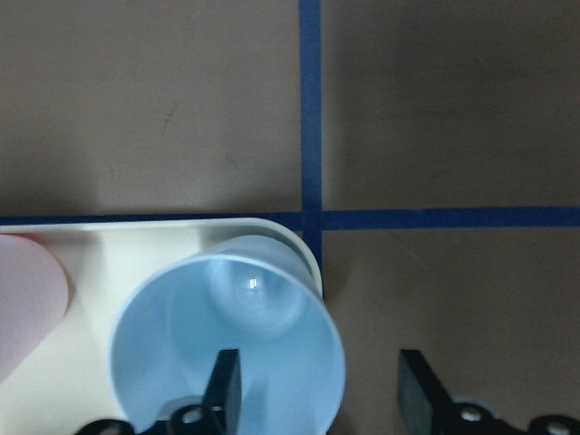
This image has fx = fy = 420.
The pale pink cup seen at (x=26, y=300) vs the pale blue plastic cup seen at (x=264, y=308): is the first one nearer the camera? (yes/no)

Yes.

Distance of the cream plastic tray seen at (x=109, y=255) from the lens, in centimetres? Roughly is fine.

22 centimetres.

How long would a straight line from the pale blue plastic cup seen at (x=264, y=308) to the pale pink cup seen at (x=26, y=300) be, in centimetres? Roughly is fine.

11 centimetres.

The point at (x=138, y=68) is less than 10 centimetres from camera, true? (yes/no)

No.

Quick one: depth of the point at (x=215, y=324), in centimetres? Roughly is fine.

21 centimetres.

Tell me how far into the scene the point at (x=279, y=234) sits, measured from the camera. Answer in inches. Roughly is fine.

8 inches.

